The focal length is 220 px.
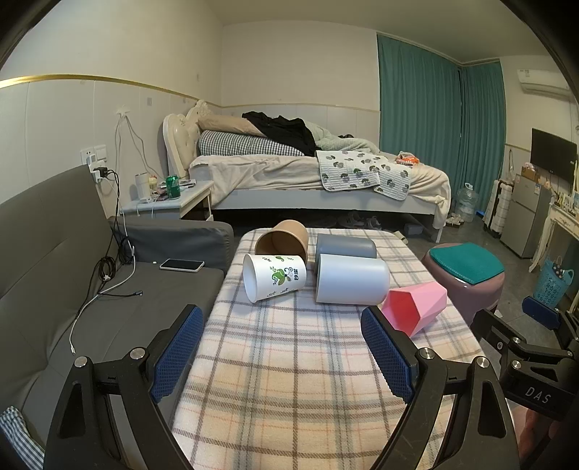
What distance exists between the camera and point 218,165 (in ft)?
4.509

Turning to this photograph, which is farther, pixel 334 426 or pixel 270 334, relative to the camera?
pixel 270 334

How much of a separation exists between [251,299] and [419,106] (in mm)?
3494

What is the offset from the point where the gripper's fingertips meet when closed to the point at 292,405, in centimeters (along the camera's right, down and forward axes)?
(1.1, 12.4, 5.3)

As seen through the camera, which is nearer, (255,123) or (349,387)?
(349,387)

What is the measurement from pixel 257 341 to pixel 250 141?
5.002ft

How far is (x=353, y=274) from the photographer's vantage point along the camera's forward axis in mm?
283

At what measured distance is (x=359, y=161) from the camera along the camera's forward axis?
1369 mm

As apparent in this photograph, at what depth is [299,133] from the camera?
152.9cm

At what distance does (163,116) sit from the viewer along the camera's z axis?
1.194 m

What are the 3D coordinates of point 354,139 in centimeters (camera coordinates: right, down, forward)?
(60.7, -89.2, 161.3)

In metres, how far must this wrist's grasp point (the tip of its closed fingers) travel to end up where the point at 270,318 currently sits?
0.179

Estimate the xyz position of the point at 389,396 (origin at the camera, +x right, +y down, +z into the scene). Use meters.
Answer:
(0.117, 0.161, 0.179)

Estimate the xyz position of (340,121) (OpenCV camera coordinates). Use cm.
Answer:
(76.4, -161.5, 246.0)

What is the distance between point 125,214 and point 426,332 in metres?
1.257

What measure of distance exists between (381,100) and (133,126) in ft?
9.451

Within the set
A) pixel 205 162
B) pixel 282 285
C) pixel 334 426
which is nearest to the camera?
pixel 334 426

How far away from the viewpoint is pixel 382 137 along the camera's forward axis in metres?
2.536

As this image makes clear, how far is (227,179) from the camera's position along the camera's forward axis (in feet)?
4.591

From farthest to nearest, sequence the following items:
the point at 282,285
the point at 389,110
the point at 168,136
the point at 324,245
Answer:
the point at 389,110, the point at 168,136, the point at 324,245, the point at 282,285

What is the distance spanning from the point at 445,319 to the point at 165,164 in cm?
167.5

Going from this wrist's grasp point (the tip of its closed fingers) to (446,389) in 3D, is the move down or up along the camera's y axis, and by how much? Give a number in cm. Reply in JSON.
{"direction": "down", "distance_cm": 1.8}

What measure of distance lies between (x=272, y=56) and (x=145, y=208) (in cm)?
257.8

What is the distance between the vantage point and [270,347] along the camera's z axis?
0.252 meters

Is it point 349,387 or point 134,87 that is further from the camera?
point 134,87

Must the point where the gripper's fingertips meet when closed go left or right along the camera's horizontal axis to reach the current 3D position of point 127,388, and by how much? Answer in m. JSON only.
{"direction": "left", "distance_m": 0.049}

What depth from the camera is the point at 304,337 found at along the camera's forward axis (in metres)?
0.266
